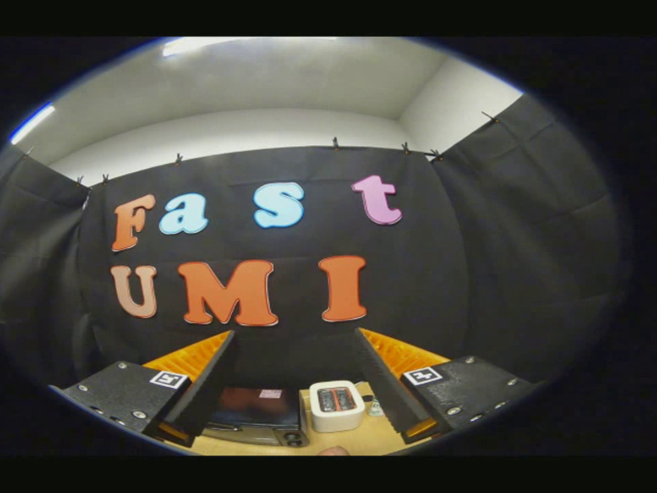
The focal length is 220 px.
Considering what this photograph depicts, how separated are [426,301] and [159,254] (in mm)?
1066

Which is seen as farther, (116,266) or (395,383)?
(116,266)

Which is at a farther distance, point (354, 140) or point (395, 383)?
point (354, 140)

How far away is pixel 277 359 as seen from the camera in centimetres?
65.5

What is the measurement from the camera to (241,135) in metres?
1.474

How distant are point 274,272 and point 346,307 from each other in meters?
0.284

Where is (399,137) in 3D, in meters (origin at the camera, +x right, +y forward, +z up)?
(0.732, 1.881, 1.207)

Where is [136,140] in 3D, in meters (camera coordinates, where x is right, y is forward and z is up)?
(-1.643, 1.214, 1.145)

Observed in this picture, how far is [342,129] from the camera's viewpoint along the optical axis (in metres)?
1.723

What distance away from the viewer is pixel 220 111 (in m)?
1.506

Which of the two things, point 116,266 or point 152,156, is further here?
point 152,156

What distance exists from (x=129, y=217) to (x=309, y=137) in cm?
145.4

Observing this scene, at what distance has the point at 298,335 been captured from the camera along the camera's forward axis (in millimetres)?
690

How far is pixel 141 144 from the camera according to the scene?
48.16 inches

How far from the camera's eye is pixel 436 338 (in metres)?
0.796

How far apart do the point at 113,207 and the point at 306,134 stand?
59.52 inches

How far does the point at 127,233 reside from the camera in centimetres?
65.8

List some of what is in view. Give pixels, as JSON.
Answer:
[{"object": "wooden table", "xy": [345, 441]}]
